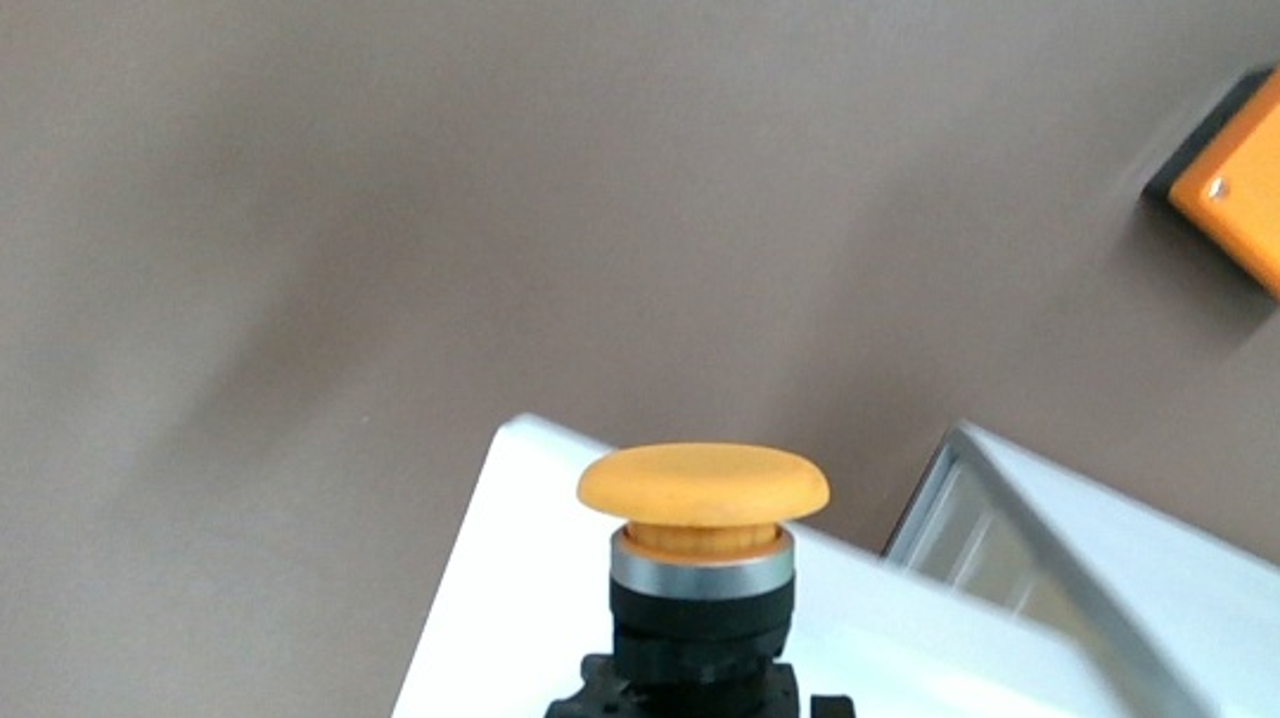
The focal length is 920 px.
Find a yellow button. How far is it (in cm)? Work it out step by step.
Pixel: (702, 482)
Edge pixels: (581, 501), (826, 501)
Apparent size = 826 - 581 = 245 px
Actual size: about 3.7 cm
Depth = focal length * actual size / apparent size = 920 * 3.7 / 245 = 13.9 cm
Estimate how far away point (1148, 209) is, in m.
0.428
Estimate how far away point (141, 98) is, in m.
0.431
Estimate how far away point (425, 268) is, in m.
0.448
